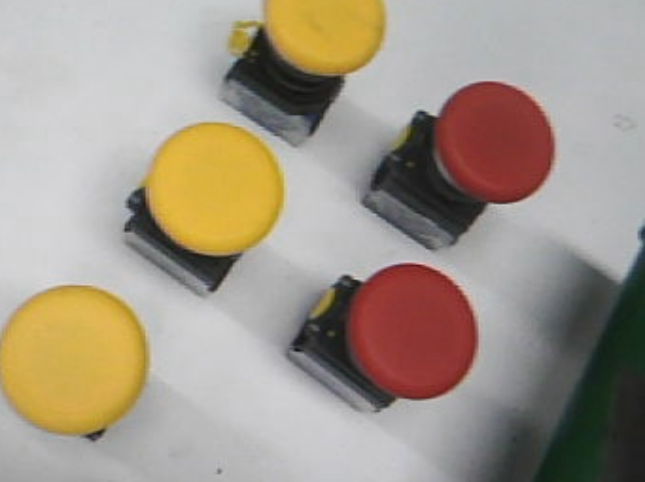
### Can the hand, opened 3 in, get around the red button near (413, 333)?
Yes

